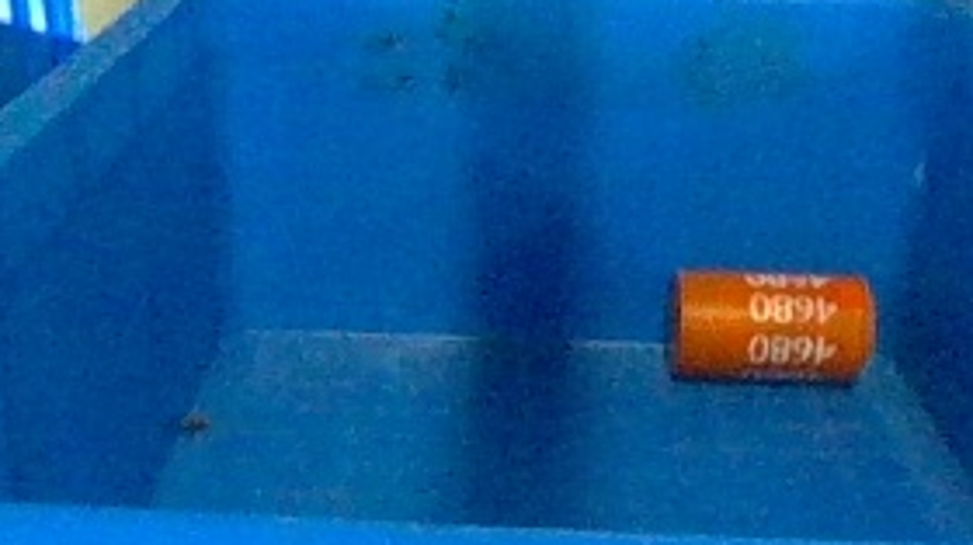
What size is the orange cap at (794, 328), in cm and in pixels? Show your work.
Real size ≈ 8.2 cm
Opposite edges: (672, 328), (877, 328)
Size in the image = 877 − 672 = 205 px
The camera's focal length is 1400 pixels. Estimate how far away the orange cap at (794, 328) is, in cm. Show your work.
Depth = focal length × real size ÷ size in the image = 1400 × 8.2 ÷ 205 = 56.0 cm
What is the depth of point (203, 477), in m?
0.505
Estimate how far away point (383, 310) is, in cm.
60.4
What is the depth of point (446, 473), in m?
0.515
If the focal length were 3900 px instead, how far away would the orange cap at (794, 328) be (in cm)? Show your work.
Depth = focal length × real size ÷ size in the image = 3900 × 8.2 ÷ 205 = 156.0 cm
